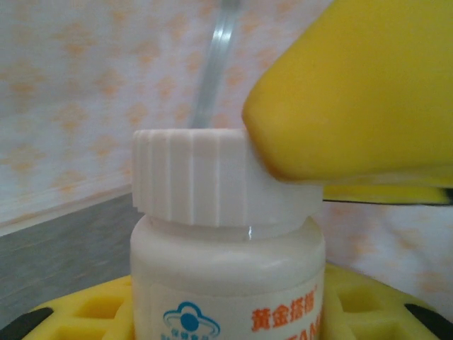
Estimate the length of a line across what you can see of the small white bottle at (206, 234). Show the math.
Real size ≈ 4.2 cm
Endpoints: (132, 234), (321, 234)
Size in the image = 321 - 132 = 189 px
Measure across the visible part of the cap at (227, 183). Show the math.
Real size ≈ 1.7 cm
Endpoints: (227, 129), (227, 226)
Size in the image = 226 - 129 = 97 px
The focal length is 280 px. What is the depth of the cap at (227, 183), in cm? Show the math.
Depth = focal length * real size / size in the image = 280 * 1.7 / 97 = 4.9 cm
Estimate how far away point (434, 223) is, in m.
0.53
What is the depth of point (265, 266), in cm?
4.9
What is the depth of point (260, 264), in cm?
4.9
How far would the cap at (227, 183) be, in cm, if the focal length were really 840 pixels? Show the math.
Depth = focal length * real size / size in the image = 840 * 1.7 / 97 = 14.7 cm
